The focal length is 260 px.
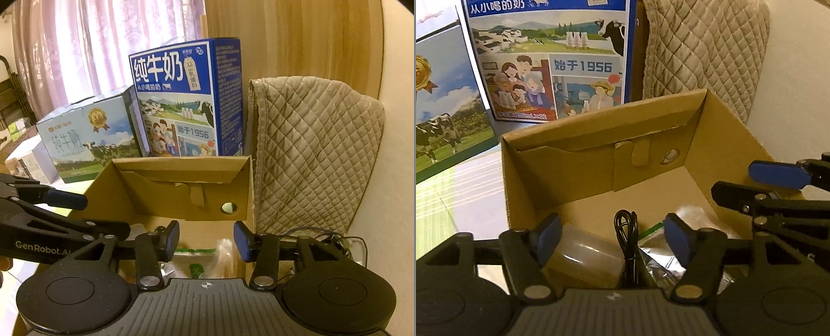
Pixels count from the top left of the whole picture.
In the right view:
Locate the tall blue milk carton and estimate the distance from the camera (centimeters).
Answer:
[548, 28], 26.7 centimeters

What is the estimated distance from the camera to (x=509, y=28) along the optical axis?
0.266 meters

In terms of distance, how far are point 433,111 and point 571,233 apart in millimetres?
228

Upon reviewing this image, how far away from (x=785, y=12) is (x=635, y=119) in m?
0.572

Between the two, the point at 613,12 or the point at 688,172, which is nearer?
the point at 613,12

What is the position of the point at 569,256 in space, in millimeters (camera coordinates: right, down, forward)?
(-51, 87, 240)

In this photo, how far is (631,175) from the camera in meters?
0.309

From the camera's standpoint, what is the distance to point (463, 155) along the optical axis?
1.078 ft

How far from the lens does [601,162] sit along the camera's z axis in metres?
0.270

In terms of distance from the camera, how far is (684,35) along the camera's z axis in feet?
1.413

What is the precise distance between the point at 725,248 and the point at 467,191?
1.089 feet

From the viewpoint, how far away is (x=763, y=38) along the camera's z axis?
20.92 inches

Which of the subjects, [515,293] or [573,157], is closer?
[515,293]

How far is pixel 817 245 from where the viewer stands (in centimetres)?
8.2

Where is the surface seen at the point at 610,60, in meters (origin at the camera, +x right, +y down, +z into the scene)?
(-0.015, -0.132, 0.300)

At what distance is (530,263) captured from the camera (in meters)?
0.074

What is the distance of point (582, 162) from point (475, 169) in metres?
0.186

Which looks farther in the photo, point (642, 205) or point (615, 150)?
point (642, 205)
